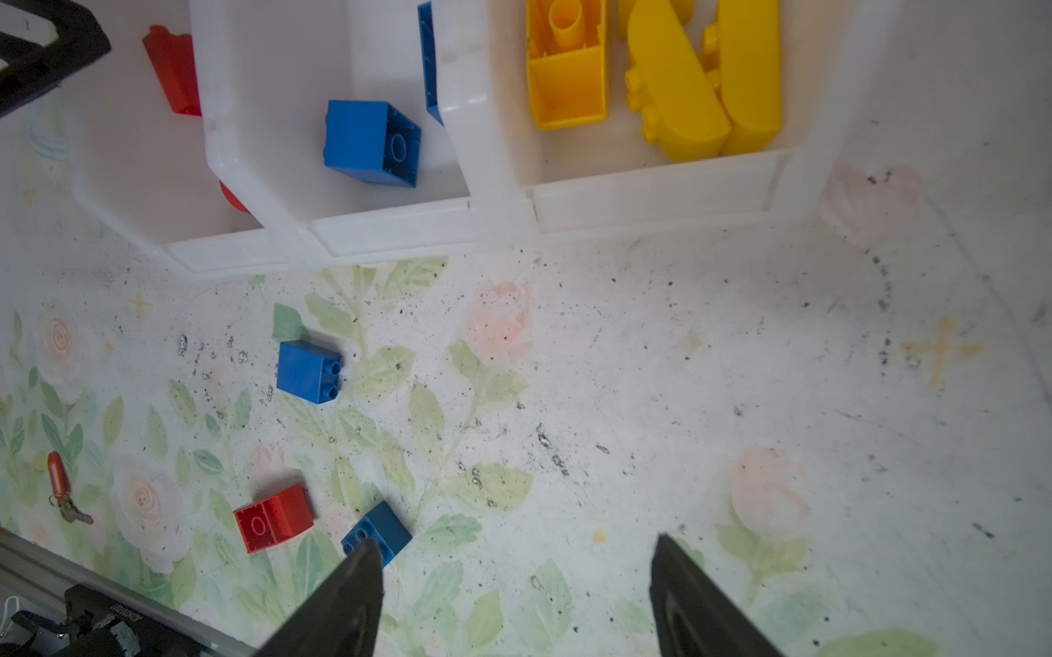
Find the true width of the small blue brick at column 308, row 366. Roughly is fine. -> approximately 5 cm
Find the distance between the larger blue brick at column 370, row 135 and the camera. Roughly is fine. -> approximately 19 cm
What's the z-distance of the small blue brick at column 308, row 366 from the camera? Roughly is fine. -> approximately 25 cm
